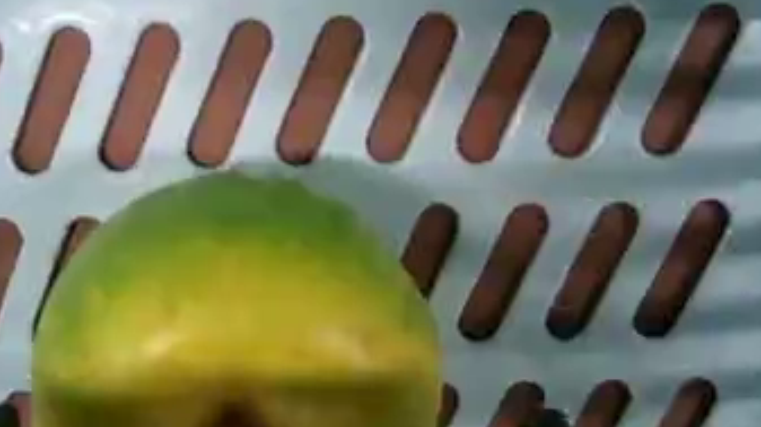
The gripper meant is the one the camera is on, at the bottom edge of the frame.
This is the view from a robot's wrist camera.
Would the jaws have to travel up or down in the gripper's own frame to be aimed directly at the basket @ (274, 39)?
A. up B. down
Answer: A
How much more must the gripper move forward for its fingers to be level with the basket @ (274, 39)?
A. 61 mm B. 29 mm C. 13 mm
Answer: A
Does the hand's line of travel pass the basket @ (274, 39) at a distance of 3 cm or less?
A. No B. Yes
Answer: A
